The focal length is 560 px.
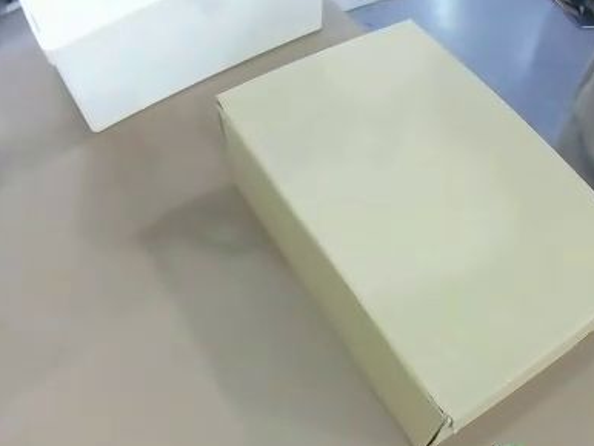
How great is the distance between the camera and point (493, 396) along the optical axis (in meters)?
0.333

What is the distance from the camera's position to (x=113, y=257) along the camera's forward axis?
54.7cm

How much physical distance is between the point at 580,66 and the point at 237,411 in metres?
2.285

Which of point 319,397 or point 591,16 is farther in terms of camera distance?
point 591,16

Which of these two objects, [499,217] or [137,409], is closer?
[499,217]

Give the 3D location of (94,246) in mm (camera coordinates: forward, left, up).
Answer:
(556, 210, -21)

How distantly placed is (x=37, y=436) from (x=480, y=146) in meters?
0.465

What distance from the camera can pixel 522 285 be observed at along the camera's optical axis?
369mm

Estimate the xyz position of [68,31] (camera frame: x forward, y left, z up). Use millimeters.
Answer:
(535, 241, 204)

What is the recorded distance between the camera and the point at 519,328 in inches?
13.84

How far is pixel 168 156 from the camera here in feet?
2.028

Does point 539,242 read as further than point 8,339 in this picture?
No

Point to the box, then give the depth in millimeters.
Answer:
(427, 223), 402 millimeters

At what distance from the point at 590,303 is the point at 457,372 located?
115mm

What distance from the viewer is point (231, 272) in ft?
1.732

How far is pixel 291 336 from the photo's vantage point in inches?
19.24

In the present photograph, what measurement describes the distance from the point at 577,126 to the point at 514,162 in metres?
0.268

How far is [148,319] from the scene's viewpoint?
1.662ft
